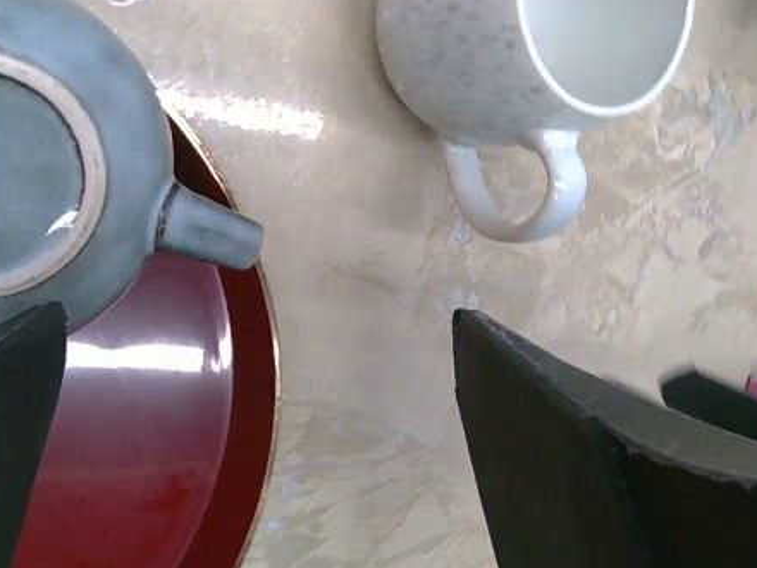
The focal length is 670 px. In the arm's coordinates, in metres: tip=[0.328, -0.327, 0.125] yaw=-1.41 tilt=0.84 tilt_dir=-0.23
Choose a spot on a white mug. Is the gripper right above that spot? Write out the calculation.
White mug: pixel (535, 62)
Where the gripper would land: (153, 263)
Offset right in the picture ≈ 0.095 m
Offset up in the picture ≈ 0.067 m
Picture right, in the arm's axes = (cos(yaw), sin(yaw)) = (cos(-1.41), sin(-1.41)) = (0.160, -0.987)
Picture up, in the arm's axes = (-sin(yaw), cos(yaw)) = (0.987, 0.160)
Move = offset right × picture right + offset up × picture up = 0.095 × (0.160, -0.987) + 0.067 × (0.987, 0.160) = (0.081, -0.083) m
New position = tip + move = (0.328, -0.327) + (0.081, -0.083) = (0.409, -0.410) m
Distance to move = √(0.081² + (-0.083)²) = 0.116 m
Lined up (within 0.02 m)? 0.116 ≥ 0.02, so no
